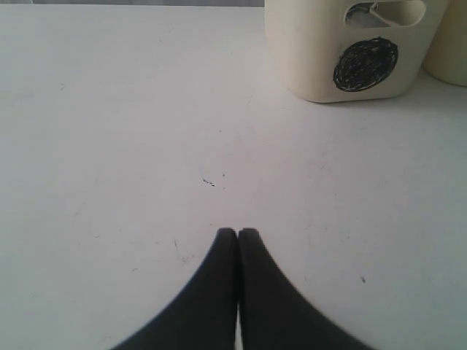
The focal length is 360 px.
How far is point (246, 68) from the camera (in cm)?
49.6
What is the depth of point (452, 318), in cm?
23.0
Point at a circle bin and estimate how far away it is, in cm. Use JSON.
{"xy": [306, 66], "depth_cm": 38.6}
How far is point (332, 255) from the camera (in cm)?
26.6
